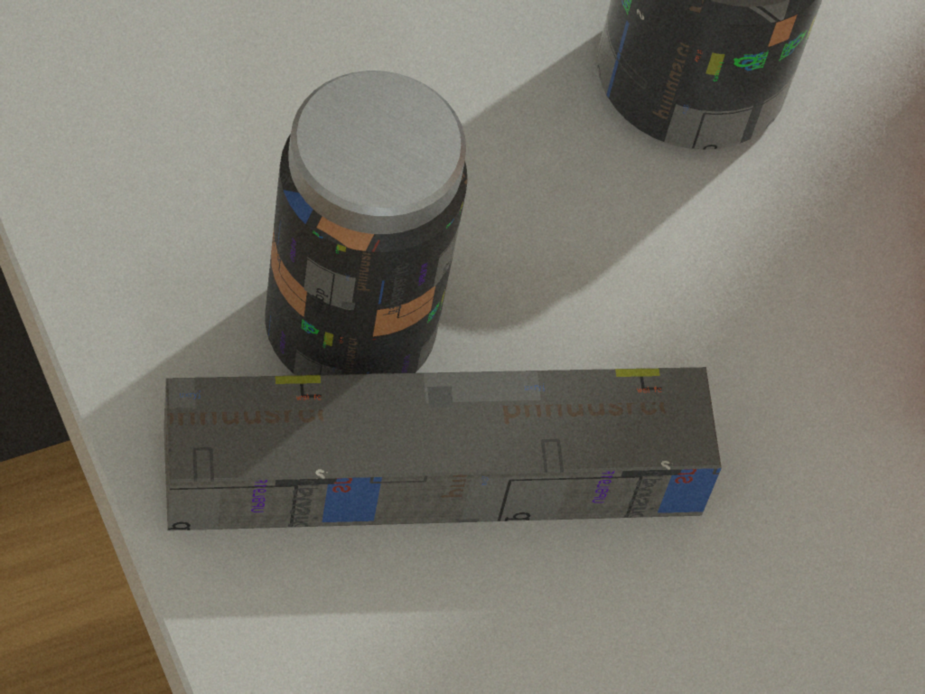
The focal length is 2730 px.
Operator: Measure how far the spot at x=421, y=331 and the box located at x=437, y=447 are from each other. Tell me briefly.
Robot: About 4.8 centimeters, straight-line.
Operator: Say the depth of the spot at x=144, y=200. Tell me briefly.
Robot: Approximately 103.4 centimeters.
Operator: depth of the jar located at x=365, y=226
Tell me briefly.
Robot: It's 90.3 centimeters away.
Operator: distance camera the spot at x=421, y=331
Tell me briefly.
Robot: That's 97.5 centimeters.
